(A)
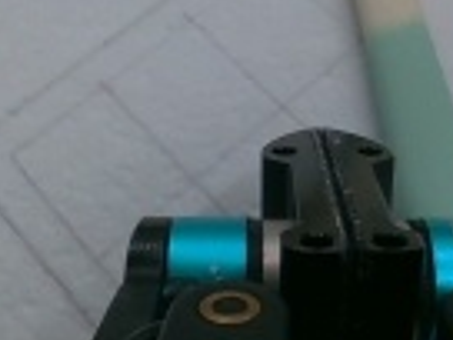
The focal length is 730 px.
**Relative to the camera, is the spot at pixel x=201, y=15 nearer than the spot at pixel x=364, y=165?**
No.

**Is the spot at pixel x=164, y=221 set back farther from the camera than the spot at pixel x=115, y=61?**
No.

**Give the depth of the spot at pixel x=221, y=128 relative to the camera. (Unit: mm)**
121

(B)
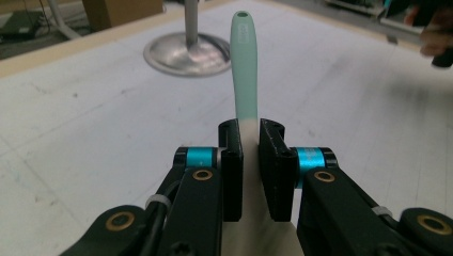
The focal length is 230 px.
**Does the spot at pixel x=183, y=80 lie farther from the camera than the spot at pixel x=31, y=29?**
No.

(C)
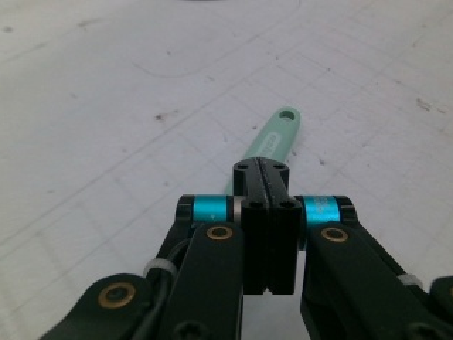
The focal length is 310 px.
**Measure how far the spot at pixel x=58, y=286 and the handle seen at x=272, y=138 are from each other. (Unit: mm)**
109

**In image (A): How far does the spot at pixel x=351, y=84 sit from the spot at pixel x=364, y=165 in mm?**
37

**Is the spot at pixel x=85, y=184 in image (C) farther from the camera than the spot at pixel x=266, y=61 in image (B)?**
No.

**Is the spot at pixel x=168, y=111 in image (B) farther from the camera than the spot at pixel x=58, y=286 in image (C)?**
Yes.

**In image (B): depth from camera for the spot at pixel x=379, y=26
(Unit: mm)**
2454

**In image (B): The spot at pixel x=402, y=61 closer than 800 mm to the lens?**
Yes.

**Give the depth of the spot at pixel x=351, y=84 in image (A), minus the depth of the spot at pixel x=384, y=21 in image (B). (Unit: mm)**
-2446

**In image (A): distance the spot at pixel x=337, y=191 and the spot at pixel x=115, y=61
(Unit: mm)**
57

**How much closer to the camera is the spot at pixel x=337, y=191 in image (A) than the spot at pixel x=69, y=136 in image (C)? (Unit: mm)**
78

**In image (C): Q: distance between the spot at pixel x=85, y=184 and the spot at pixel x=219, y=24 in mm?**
149

